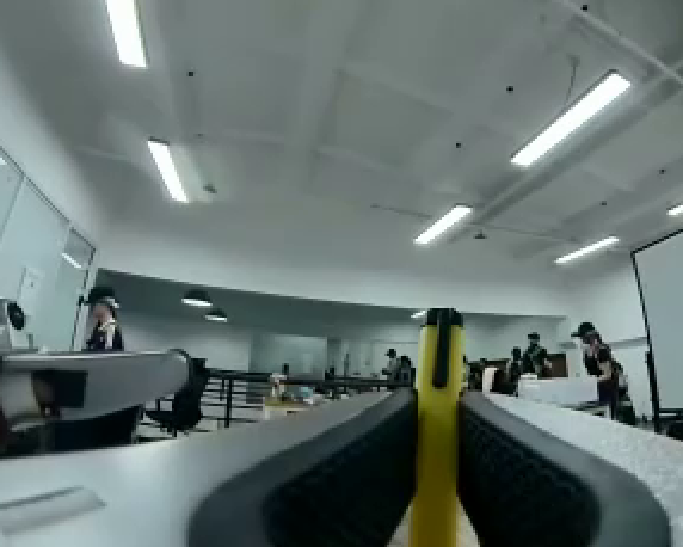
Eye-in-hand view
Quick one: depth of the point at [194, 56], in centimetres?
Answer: approximately 306.4 centimetres
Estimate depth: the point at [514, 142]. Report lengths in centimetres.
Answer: approximately 351.8 centimetres
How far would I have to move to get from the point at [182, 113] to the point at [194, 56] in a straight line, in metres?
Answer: approximately 0.914 metres
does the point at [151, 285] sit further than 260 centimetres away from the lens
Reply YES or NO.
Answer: YES
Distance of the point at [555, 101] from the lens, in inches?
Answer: approximately 109.8 inches
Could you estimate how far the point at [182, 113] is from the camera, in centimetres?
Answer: approximately 385.8 centimetres
